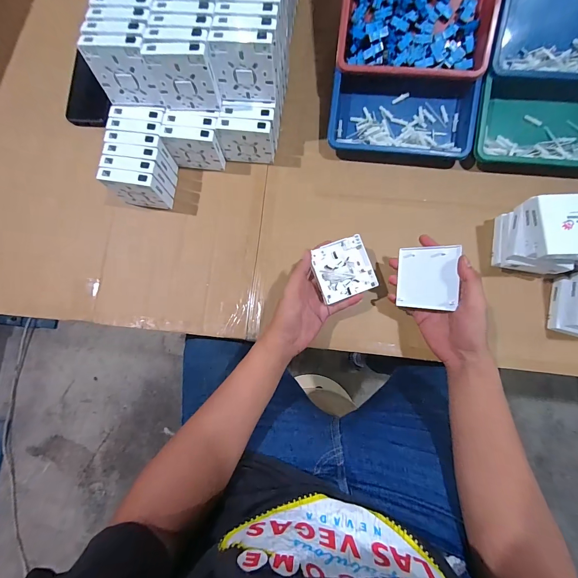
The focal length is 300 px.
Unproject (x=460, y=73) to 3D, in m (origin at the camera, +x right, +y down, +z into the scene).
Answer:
(0.277, -0.349, 0.490)

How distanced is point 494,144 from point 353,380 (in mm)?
911

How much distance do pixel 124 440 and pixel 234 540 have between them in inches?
44.98

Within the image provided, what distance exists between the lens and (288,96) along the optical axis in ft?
1.878

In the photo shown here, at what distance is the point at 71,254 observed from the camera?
54.8 centimetres

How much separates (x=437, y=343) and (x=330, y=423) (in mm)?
193

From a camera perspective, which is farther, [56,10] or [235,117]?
[56,10]

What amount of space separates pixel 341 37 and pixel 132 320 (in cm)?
58.2

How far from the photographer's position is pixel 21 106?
0.594 metres

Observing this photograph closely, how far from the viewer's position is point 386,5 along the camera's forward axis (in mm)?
491

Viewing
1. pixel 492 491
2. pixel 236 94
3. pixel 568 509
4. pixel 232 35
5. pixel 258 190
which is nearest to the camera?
pixel 492 491

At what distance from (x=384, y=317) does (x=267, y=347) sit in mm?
208

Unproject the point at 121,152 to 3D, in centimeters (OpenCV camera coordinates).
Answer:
(-26.2, -21.3, 47.4)

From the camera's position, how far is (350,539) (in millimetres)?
306

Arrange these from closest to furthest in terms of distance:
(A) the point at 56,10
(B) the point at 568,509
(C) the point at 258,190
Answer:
(C) the point at 258,190, (A) the point at 56,10, (B) the point at 568,509

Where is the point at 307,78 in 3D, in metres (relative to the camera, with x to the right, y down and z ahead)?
(0.036, -0.398, 0.574)

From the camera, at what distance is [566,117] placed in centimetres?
52.8

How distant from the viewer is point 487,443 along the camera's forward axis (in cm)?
36.4

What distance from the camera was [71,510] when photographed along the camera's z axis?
1.164m

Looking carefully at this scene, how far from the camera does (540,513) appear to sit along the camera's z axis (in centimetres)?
33.1

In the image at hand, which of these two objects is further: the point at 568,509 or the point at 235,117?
the point at 568,509

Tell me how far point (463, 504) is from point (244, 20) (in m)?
0.687

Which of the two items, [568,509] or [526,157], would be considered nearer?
[526,157]
